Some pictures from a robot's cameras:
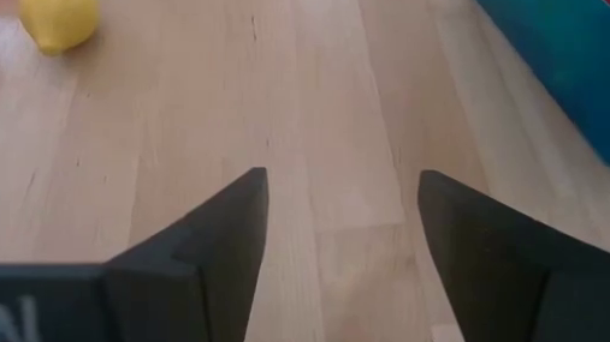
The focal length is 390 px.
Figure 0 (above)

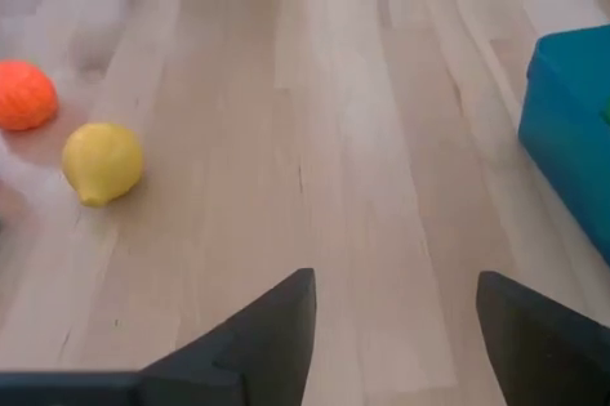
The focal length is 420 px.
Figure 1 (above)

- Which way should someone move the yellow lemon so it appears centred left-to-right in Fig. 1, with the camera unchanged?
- Right
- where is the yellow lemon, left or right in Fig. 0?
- Left
